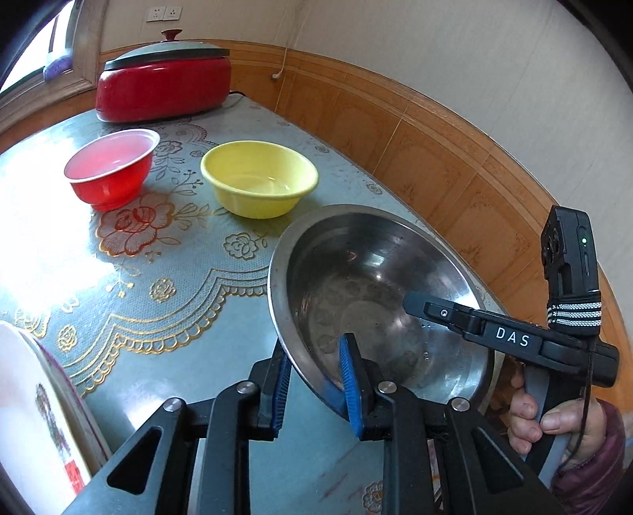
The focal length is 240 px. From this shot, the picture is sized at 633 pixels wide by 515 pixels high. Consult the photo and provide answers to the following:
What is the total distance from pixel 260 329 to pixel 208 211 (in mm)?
133

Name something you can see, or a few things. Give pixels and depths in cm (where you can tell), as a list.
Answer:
- wood-panelled wall (435,151): 81.5 cm
- yellow bowl (259,178): 26.5 cm
- table (166,277): 16.5 cm
- red bowl (113,168)
- red lidded electric pot (164,79)
- large steel bowl (368,285): 20.6 cm

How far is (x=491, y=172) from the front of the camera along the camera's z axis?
68.1 cm

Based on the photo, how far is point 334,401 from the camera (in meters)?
0.095

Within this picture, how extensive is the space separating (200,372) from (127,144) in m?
0.266

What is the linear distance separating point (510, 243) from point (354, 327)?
0.927 metres

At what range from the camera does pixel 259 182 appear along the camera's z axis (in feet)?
0.859

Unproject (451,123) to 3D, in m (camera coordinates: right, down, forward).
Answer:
(0.540, -0.608, 0.709)

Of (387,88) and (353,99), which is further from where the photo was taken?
(353,99)

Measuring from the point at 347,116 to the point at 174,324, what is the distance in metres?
1.249

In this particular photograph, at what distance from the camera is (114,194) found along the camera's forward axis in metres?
0.160

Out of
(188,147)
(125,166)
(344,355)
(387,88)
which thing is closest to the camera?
(344,355)

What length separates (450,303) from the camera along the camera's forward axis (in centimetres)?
15.8

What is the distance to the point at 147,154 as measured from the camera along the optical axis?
161mm

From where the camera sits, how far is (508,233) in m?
0.715

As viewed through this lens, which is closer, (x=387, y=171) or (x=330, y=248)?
(x=330, y=248)

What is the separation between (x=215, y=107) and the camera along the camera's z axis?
42.2 centimetres

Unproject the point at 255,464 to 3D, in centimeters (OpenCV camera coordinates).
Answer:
(-3.6, 11.2, 11.0)
